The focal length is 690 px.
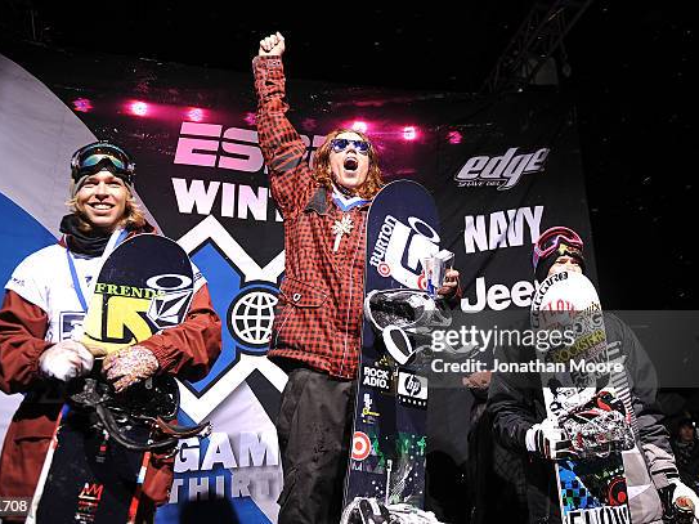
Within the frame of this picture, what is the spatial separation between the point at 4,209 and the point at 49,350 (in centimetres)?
145

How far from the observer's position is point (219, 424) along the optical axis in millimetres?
3650

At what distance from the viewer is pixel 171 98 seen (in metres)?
4.08

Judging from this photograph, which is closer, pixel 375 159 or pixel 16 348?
pixel 16 348

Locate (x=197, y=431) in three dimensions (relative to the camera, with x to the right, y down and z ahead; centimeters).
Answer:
(-57, 63, 256)

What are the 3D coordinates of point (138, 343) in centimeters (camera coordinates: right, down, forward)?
(-81, 31, 263)

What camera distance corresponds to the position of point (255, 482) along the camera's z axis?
3.59 m

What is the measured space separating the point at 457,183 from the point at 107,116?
2117 millimetres

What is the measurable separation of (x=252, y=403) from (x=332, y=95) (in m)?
1.96

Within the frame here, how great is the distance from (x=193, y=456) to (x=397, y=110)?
2404mm

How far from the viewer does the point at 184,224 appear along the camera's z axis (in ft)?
12.7

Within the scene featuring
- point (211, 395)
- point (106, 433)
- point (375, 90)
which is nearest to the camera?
point (106, 433)

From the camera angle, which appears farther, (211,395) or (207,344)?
(211,395)

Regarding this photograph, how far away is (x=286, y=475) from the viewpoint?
8.12ft

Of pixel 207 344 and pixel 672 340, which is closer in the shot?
pixel 207 344

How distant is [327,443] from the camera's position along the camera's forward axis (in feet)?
8.21

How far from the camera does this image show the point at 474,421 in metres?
3.86

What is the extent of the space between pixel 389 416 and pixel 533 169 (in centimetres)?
228

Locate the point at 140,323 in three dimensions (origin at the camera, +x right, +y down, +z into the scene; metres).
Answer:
(-0.82, 0.24, 2.68)

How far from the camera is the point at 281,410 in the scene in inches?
102

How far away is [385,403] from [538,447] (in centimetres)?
91

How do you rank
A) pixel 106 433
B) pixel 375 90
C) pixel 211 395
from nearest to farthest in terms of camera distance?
pixel 106 433
pixel 211 395
pixel 375 90

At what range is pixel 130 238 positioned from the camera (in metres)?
2.78
